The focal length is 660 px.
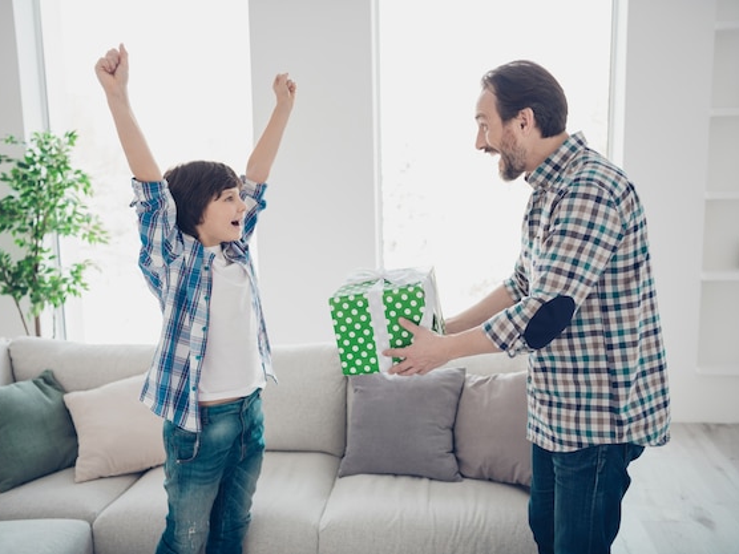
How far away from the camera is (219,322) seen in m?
1.64

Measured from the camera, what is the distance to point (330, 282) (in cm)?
385

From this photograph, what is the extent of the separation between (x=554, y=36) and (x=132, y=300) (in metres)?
3.04

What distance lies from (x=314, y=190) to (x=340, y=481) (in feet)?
6.55

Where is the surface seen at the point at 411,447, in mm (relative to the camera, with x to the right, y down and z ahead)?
(135, 550, 2139)

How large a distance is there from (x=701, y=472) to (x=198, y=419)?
2.44 m

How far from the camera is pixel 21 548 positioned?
1.75 m

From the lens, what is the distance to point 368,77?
3.67 metres

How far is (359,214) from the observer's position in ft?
12.4

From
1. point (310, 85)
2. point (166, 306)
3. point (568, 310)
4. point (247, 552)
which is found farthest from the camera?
point (310, 85)

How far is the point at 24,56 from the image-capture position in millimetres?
3796

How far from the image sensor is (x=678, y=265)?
11.8 ft

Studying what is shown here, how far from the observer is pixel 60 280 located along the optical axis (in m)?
3.33

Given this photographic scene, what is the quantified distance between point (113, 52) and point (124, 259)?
303 cm

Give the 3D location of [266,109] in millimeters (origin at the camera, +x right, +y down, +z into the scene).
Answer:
(-586, -951, 3737)

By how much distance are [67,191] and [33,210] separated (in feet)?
1.70

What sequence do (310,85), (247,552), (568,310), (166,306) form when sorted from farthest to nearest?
(310,85) → (247,552) → (166,306) → (568,310)

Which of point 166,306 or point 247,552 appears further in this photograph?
point 247,552

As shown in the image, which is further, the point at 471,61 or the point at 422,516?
the point at 471,61

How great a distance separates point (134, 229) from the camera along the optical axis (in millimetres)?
4133

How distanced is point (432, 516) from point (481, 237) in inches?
90.9

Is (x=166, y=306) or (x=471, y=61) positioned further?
(x=471, y=61)

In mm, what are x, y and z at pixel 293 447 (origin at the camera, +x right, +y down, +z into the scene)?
(-276, 614, 2375)
